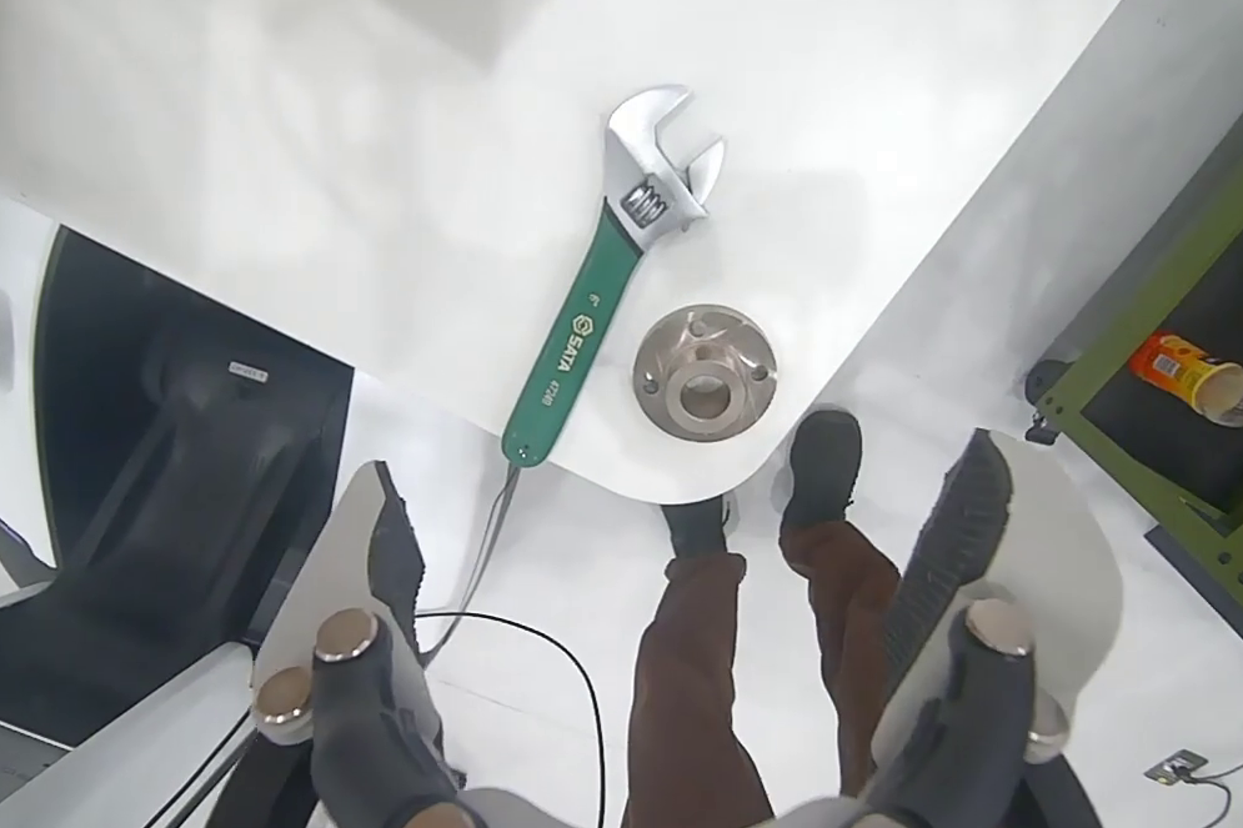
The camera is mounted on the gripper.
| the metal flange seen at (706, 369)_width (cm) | 5 |
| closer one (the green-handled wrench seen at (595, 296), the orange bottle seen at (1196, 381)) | green-handled wrench |
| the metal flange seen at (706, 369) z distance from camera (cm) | 23 |
